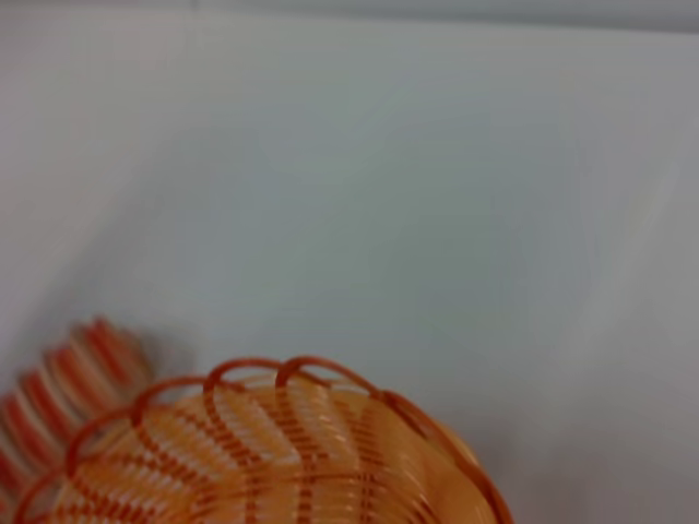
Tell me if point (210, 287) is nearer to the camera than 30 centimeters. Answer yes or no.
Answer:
no
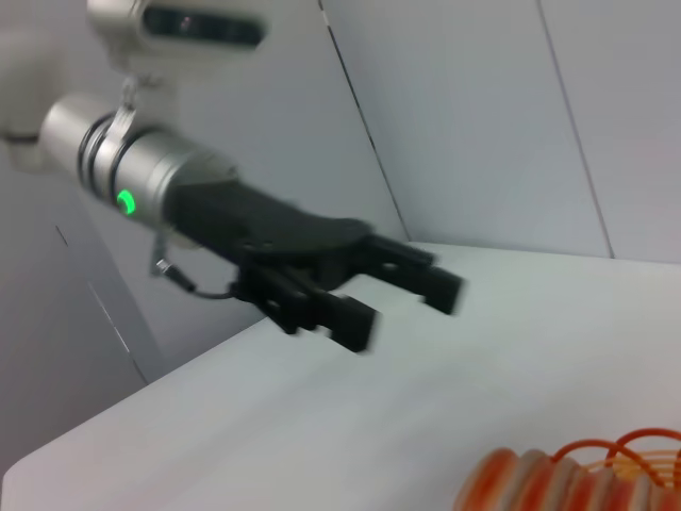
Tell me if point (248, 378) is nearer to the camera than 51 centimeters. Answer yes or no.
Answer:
no
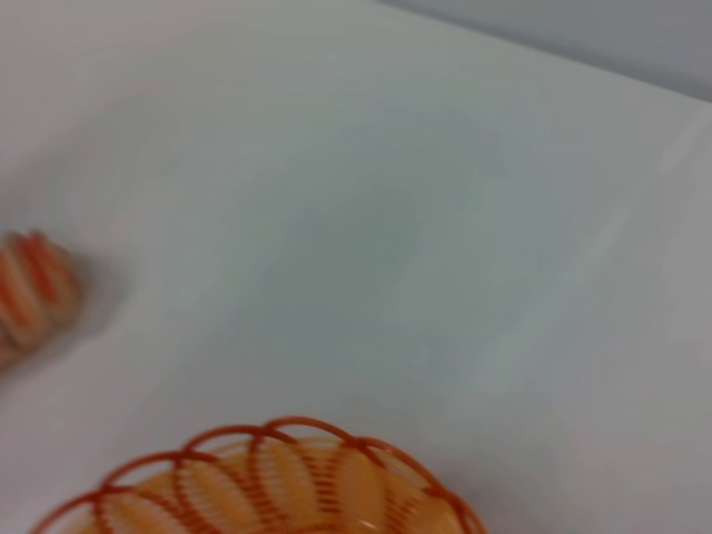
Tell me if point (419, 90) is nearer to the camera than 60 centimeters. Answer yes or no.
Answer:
yes
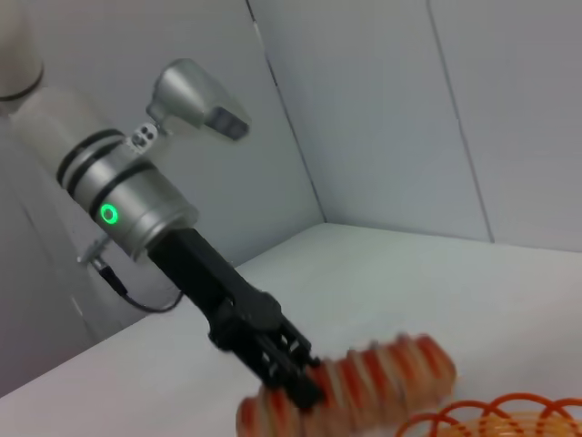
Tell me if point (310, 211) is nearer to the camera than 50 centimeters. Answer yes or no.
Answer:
no
